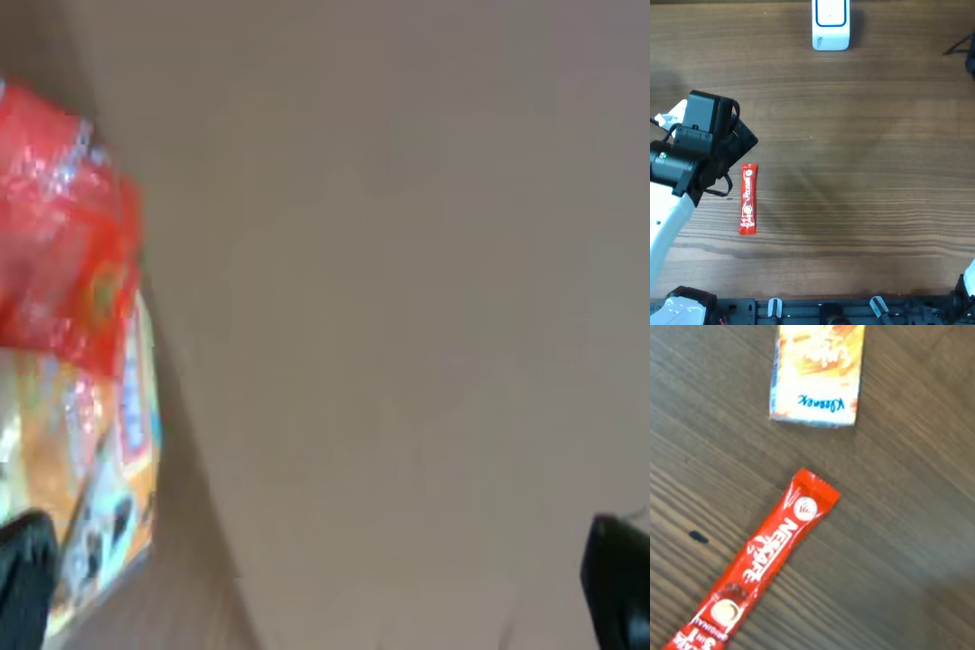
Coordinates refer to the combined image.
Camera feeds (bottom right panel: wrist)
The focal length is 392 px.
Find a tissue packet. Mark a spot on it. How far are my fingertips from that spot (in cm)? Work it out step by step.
Where the fingertips would meet: pixel (835, 589), depth ≈ 9.5 cm
Tissue packet: pixel (818, 360), depth ≈ 23.9 cm
Forward = object depth - fingertip depth = 23.9 - 9.5 = 14.4 cm
Right of the fingertips ≈ -1.2 cm
Down from the fingertips ≈ -8.9 cm
Straight-line distance = √(forward² + right² + down²) = √(14.4² + (-1.2)² + (-8.9)²) = 17.0 cm
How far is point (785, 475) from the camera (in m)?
0.265
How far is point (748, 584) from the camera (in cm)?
25.3
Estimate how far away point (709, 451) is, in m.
0.252
